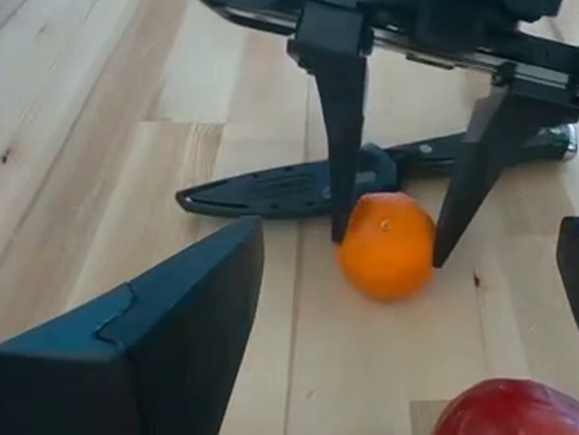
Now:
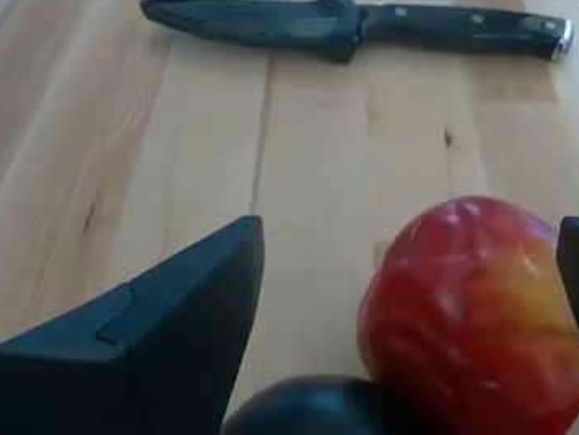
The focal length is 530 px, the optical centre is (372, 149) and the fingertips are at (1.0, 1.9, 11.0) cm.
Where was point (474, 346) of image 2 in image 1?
out of view
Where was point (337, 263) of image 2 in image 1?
[373, 422]
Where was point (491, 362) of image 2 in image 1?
out of view
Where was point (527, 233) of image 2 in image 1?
[564, 426]
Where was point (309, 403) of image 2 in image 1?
out of view
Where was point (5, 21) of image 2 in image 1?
[55, 169]
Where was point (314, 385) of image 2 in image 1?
out of view
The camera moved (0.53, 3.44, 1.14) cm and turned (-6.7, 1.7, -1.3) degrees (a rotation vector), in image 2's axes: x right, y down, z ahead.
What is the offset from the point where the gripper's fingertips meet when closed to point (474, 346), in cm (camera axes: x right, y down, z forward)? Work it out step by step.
Same point in image 1: out of view, so can't triangulate
Estimated depth: about 11.1 cm
Right of the camera = (x - centre x) * depth / focal length = (474 - 372) * 11.1 / 530 = 2.1 cm
Down from the camera = (y - centre y) * depth / focal length = (346 - 149) * 11.1 / 530 = 4.1 cm
Offset = (right, down, depth) - fingertips = (2.1, 4.1, 11.1) - (1.0, 1.9, 11.0) = (1.1, 2.2, 0.1) cm
Would the fingertips close on that exact spot? no
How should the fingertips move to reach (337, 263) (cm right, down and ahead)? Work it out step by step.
Same point in image 1: (373, 422)
Lens distortion: small
With the camera's turn undone = (373, 422) rotated by (6.7, -1.7, 1.3) degrees = (352, 348)
Shift in y = 348 - 263 = 85 px
Pixels from centre = 348 - 149 = 199 px
Depth = (focal length * move down - pixels from centre * move ahead) / shift = (530 * 3.44 - 199 * 1.14) / 85 = (1823.2 - 226.86) / 85 = 1596.34 / 85 = 18.8 cm
Right of the camera = (x - centre x) * depth / focal length = (337 - 372) * 18.8 / 530 = -1.2 cm
Down from the camera = (y - centre y) * depth / focal length = (263 - 149) * 18.8 / 530 = 4.0 cm
Offset = (right, down, depth) - fingertips = (-1.2, 4.0, 18.8) - (1.0, 1.9, 11.0) = (-2.2, 2.1, 7.8) cm
Would the fingertips close on that exact spot? no
